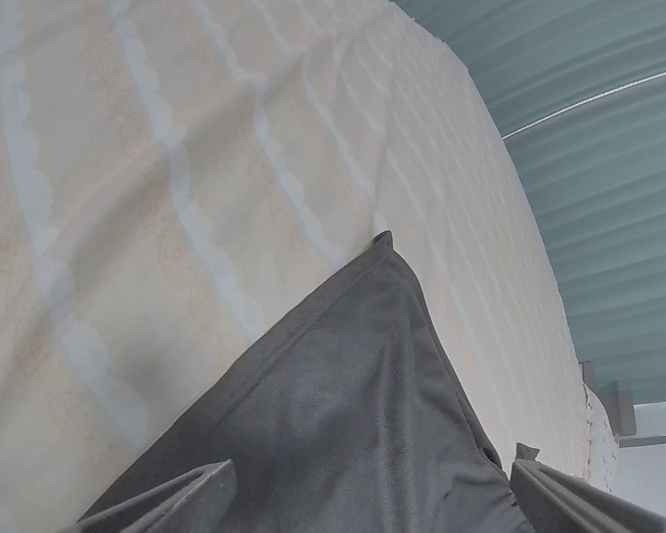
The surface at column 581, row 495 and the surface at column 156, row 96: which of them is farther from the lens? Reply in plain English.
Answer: Measured from the camera, the farther of the surface at column 581, row 495 and the surface at column 156, row 96 is the surface at column 156, row 96.
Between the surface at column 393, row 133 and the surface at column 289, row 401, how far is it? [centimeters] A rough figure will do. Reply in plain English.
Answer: The surface at column 289, row 401 and the surface at column 393, row 133 are 32 cm apart.
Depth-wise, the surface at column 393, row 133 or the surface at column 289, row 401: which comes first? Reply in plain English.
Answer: Of the surface at column 289, row 401 and the surface at column 393, row 133, the one nearer the lens is the surface at column 289, row 401.
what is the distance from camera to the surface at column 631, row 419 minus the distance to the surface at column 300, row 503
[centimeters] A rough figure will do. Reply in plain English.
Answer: From the viewpoint, the surface at column 631, row 419 is farther than the surface at column 300, row 503 by approximately 91 cm.
